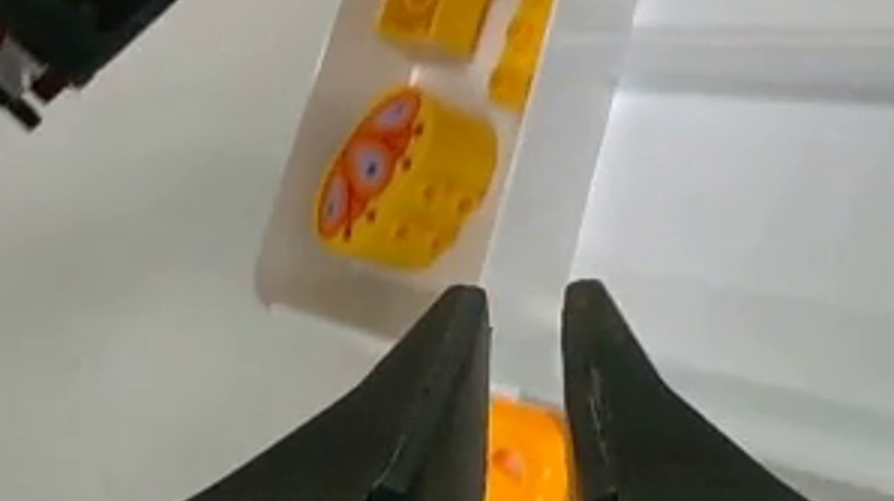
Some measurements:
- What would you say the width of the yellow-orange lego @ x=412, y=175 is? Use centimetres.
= 4.8
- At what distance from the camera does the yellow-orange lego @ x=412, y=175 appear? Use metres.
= 0.379
